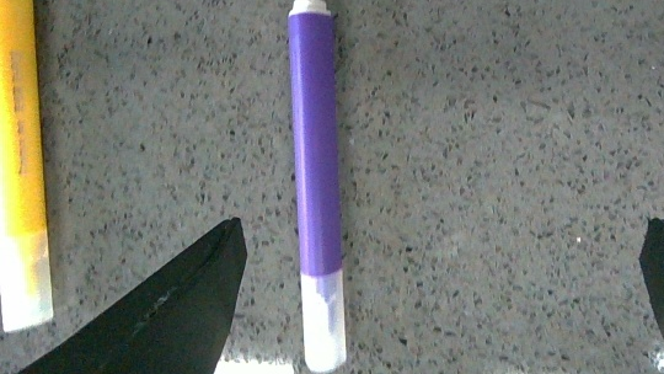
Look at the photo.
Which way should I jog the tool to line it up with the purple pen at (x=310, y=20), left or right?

left

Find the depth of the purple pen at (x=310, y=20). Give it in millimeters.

170

